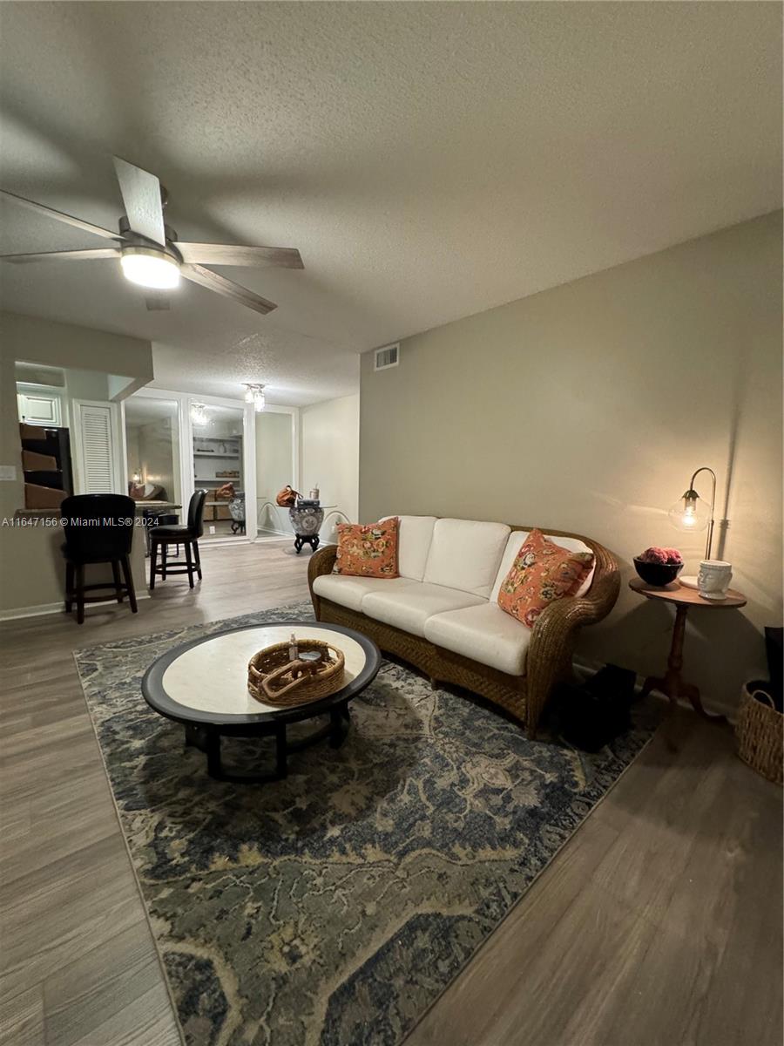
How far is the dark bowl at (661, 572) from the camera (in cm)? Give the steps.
Opposite edges: (633, 562), (681, 569)
Actual span ≈ 24.1 cm
Span in pixels = √((681 − 633)² + (569 − 562)²) = 49 px
Focal length ≈ 410 px
Depth = focal length × actual span ÷ span in pixels = 410 × 24.1 ÷ 49 = 201.7 cm
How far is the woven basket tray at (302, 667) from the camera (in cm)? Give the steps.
Opposite edges: (247, 671), (345, 671)
Actual span ≈ 37.8 cm
Span in pixels = 345 − 247 = 98 px
Depth = focal length × actual span ÷ span in pixels = 410 × 37.8 ÷ 98 = 158.1 cm
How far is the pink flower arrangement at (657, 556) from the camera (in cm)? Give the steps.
Opposite edges: (636, 557), (682, 562)
Actual span ≈ 22.7 cm
Span in pixels = √((682 − 636)² + (562 − 557)²) = 46 px
Depth = focal length × actual span ÷ span in pixels = 410 × 22.7 ÷ 46 = 202.3 cm
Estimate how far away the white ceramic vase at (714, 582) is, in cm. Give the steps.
Opposite edges: (714, 560), (714, 601)
Actual span ≈ 18.9 cm
Span in pixels = 601 − 560 = 41 px
Depth = focal length × actual span ÷ span in pixels = 410 × 18.9 ÷ 41 = 189.0 cm
